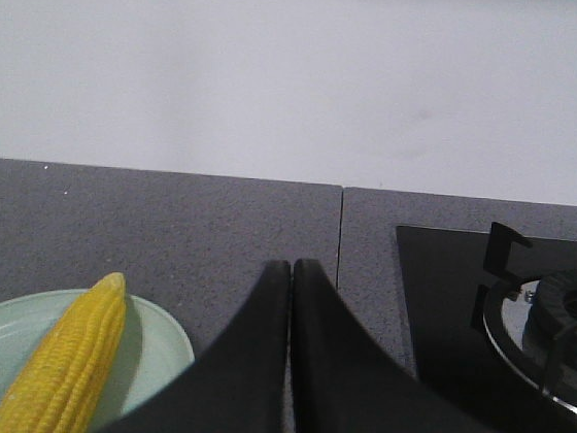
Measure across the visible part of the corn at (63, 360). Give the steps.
Actual size ≈ 4.5 cm
Edges: (39, 345), (102, 385)
Apparent size = √((102 − 39)² + (385 − 345)²) = 75 px
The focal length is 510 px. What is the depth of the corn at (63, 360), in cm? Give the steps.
Depth = focal length × actual size ÷ apparent size = 510 × 4.5 ÷ 75 = 30.6 cm
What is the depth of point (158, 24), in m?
0.596
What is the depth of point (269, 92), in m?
0.615
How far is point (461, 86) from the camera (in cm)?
58.6
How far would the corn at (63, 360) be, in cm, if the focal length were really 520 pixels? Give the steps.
Depth = focal length × actual size ÷ apparent size = 520 × 4.5 ÷ 75 = 31.2 cm
